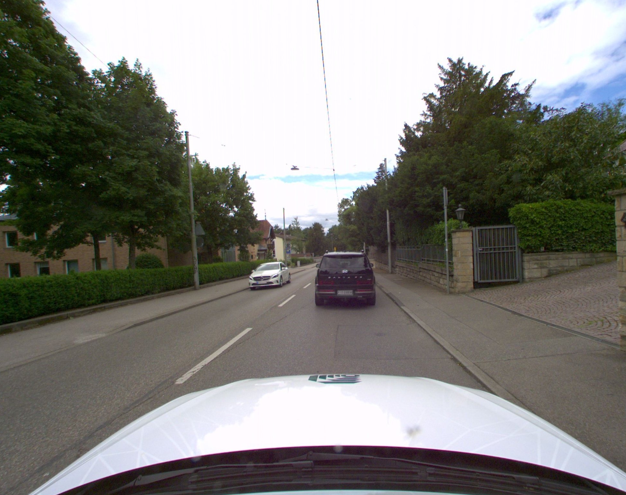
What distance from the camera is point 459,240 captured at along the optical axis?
996 cm

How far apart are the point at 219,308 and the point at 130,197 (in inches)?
289

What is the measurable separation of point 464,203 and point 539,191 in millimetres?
2437

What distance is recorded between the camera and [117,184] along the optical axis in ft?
44.6

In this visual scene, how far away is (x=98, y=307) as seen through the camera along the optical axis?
11.4m

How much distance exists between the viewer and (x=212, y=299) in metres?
13.5

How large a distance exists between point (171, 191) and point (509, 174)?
15.0 metres

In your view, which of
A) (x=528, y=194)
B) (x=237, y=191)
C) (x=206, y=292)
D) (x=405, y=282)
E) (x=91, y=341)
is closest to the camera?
(x=91, y=341)

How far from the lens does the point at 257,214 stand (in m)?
31.0

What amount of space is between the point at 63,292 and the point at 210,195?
1765 cm

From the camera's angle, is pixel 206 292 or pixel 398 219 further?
pixel 398 219

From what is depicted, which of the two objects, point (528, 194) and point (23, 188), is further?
point (23, 188)

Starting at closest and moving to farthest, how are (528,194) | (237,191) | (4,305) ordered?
(4,305) → (528,194) → (237,191)

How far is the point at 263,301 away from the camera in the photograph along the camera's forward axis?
11430 mm

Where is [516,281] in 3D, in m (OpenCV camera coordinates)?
(7.23, 1.18, 10.68)

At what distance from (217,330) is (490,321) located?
5805 millimetres

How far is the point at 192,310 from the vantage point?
423 inches

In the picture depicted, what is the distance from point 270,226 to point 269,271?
5737cm

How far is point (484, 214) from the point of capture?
12651 millimetres

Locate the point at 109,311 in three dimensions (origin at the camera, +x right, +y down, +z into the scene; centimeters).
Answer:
(-703, 220, 1124)

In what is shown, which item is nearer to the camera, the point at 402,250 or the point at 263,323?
the point at 263,323

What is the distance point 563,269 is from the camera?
376 inches

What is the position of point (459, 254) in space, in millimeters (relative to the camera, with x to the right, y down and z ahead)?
(4827, 220, 9979)
